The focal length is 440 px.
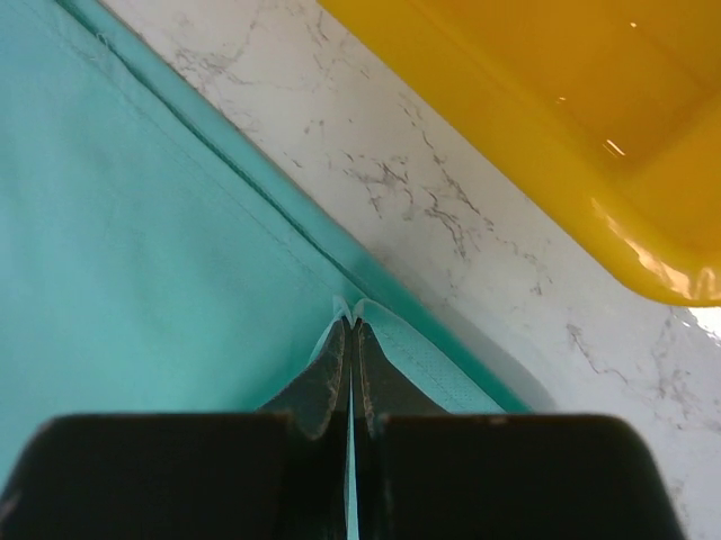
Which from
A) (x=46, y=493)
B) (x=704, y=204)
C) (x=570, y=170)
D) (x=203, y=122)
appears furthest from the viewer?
(x=203, y=122)

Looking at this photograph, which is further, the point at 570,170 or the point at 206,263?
the point at 206,263

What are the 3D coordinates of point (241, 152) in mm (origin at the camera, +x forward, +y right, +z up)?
(172, -46, 46)

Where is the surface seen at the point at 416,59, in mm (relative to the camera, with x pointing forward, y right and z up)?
(88, 12, 43)

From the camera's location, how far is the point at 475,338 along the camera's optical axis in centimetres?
16.5

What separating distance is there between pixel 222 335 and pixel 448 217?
0.380 feet

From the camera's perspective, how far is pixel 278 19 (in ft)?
0.502

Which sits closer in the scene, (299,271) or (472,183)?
(472,183)

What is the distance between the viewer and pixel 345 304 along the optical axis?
0.570ft

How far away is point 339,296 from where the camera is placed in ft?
0.576

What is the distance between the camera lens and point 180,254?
0.642 feet

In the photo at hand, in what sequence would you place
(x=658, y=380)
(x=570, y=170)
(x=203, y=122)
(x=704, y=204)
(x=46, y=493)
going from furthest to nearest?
(x=203, y=122) → (x=658, y=380) → (x=704, y=204) → (x=570, y=170) → (x=46, y=493)

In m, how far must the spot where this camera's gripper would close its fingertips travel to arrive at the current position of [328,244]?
0.039

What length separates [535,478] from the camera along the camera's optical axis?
31 millimetres

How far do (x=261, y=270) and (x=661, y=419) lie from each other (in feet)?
0.522

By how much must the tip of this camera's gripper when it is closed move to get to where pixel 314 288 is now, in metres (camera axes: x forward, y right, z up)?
(0.030, -0.016, 0.014)

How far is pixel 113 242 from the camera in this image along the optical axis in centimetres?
20.6

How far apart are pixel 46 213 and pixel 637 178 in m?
0.252

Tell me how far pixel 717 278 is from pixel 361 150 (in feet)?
0.363

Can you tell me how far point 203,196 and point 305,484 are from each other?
156mm

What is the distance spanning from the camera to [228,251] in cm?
18.7

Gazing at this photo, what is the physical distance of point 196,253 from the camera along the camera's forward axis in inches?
7.59

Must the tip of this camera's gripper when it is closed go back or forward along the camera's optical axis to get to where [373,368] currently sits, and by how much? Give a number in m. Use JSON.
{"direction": "back", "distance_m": 0.048}

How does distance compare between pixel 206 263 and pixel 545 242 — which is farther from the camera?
pixel 206 263

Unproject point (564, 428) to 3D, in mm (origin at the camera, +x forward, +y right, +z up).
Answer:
(33, 16, -12)

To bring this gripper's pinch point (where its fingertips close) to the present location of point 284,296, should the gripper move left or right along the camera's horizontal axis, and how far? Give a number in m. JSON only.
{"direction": "left", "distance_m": 0.029}

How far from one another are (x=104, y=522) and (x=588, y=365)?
6.33 inches
